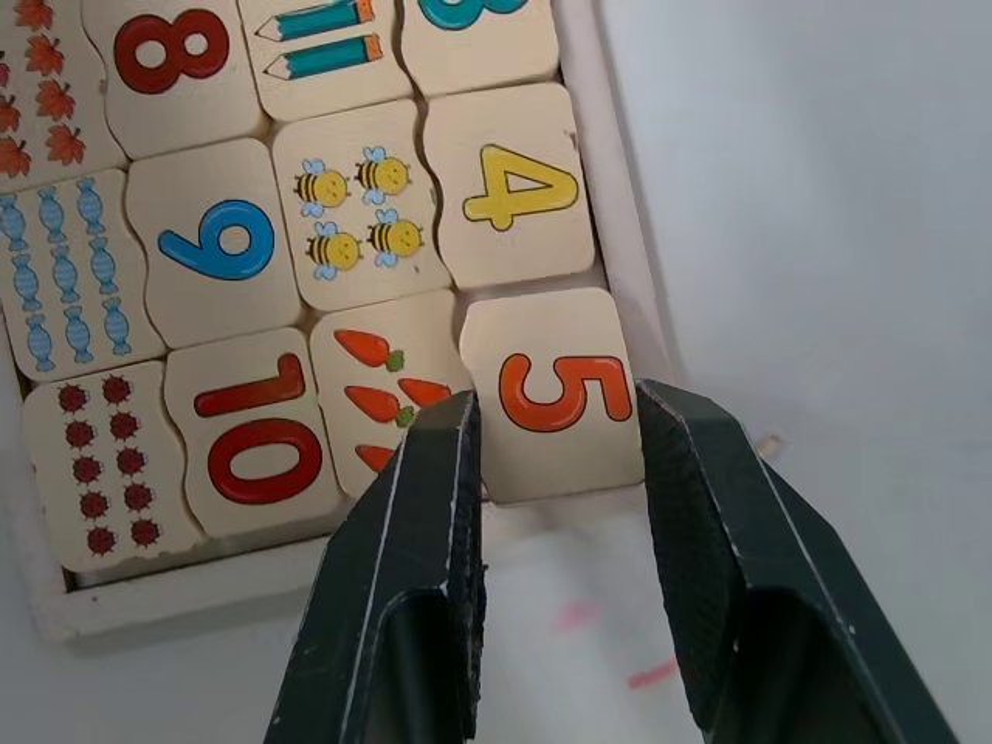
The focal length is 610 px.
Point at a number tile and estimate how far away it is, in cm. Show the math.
Location: (546, 355)
Opposite edges: (535, 294), (566, 493)
Apparent size = sqrt((566 - 535)^2 + (493 - 294)^2) = 201 px
Actual size ≈ 3.5 cm
Depth = focal length * actual size / apparent size = 610 * 3.5 / 201 = 10.6 cm
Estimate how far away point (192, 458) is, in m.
0.115
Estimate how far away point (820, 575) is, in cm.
6.0
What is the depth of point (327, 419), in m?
0.114
